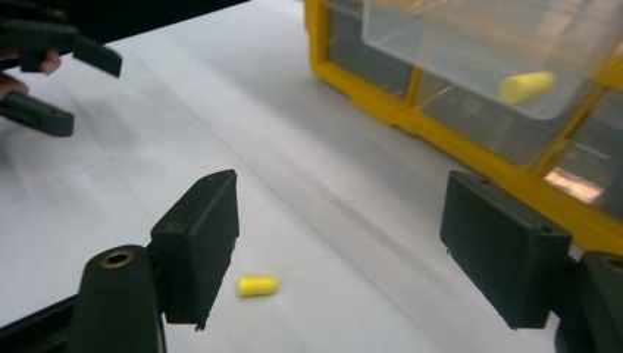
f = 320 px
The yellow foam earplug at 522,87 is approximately 1.1 cm in width.
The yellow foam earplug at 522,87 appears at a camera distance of 14.5 cm.
